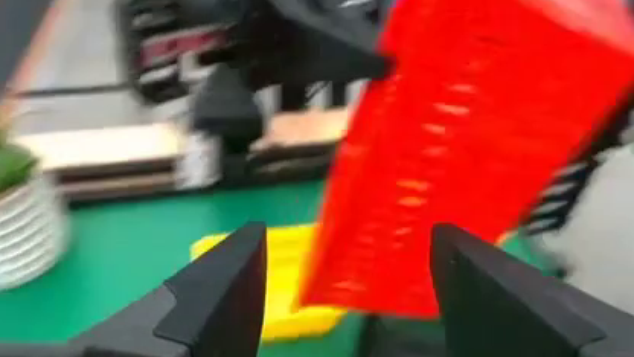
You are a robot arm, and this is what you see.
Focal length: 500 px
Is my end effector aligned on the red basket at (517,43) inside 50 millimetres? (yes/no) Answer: No.
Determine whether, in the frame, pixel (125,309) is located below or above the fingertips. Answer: Below.
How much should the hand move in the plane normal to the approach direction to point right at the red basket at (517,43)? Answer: Right by 72 millimetres; up by 35 millimetres.
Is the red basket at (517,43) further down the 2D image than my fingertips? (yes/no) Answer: No.
